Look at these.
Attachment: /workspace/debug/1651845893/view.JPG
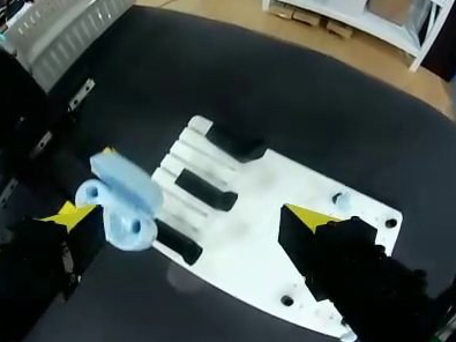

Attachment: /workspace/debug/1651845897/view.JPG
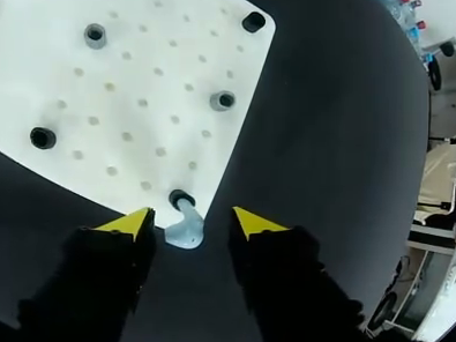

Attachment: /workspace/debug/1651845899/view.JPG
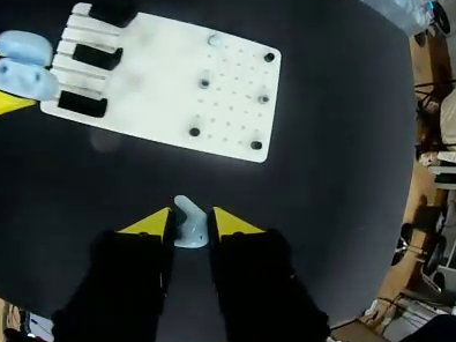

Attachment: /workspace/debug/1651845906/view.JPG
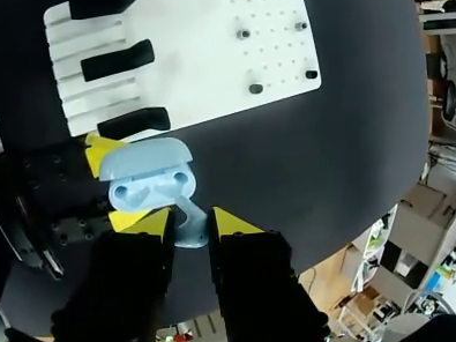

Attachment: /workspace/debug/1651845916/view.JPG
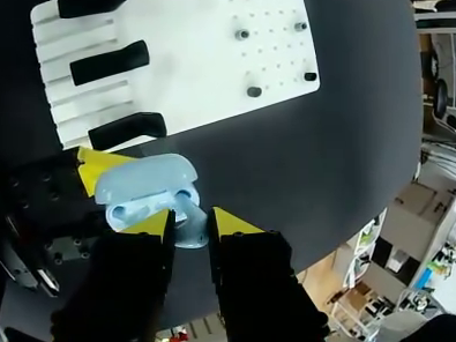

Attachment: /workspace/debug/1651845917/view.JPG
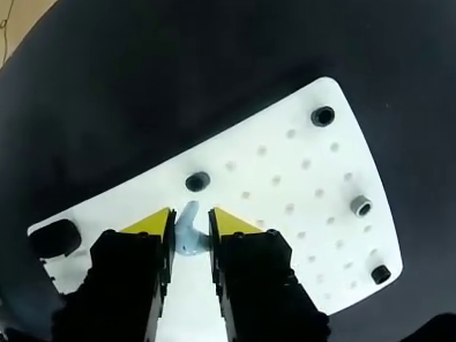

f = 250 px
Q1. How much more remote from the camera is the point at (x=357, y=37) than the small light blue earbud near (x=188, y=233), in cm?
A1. 2.3

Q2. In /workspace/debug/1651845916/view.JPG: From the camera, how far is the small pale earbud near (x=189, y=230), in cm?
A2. 10.2

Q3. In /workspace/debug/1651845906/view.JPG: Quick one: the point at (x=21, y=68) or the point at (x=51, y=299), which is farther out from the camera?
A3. point at (x=51, y=299)

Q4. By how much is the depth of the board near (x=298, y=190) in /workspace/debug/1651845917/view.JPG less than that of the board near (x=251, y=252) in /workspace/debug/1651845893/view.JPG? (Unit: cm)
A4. 10.2

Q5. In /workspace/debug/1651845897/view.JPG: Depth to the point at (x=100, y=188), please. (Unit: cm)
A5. 11.7

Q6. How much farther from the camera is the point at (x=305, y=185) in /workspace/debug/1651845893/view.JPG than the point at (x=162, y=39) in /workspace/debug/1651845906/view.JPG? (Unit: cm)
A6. 6.1

